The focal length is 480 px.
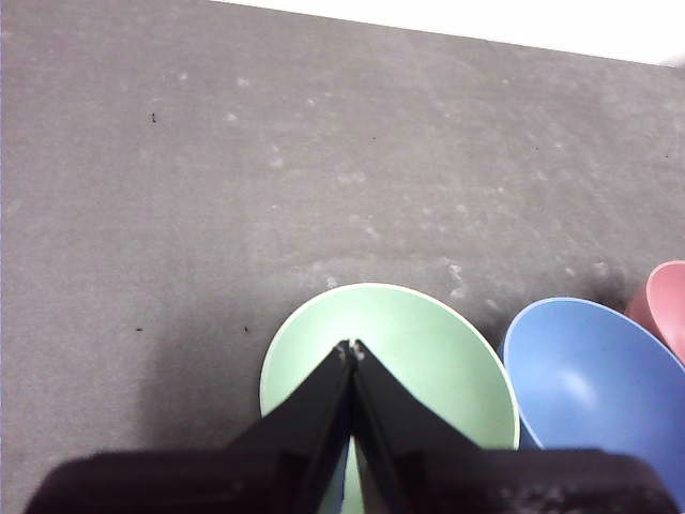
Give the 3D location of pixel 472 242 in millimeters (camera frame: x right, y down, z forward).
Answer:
(122, -15, 488)

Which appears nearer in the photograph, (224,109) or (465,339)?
(465,339)

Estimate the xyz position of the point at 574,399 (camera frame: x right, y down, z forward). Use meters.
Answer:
(0.176, 0.112, 0.386)

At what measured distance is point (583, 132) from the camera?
69.0 centimetres

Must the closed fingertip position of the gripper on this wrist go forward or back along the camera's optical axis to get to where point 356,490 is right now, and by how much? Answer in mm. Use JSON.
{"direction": "forward", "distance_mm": 149}

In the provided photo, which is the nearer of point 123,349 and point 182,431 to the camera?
point 182,431

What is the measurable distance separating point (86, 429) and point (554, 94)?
2.439ft

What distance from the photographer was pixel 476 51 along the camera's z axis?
0.785 m

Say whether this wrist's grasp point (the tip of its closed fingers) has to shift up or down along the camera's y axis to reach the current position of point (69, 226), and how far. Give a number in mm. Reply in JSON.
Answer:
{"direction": "up", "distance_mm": 52}

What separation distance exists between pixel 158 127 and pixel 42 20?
0.234 m

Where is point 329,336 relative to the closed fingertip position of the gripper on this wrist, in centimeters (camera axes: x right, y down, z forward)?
(-1.5, 2.7, 19.7)

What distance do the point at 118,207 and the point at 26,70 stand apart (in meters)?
0.223

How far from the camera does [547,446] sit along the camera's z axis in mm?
358

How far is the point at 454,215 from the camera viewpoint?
50.8 cm

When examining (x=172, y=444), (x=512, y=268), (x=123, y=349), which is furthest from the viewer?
(x=512, y=268)

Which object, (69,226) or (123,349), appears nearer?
(123,349)

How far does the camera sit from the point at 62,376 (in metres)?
0.312

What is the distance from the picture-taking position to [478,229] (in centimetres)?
50.2

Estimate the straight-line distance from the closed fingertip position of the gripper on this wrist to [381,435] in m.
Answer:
0.050

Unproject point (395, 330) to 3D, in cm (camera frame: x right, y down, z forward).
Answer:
(3.2, 5.1, 34.4)

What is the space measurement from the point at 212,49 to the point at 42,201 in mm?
311

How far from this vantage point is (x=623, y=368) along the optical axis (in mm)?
371

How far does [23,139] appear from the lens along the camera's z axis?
0.437 metres

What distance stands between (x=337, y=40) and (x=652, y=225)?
482 mm

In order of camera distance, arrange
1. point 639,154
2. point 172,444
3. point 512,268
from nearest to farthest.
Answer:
point 172,444, point 512,268, point 639,154

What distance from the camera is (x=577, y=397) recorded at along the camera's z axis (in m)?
0.386

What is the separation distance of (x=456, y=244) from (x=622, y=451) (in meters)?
0.219
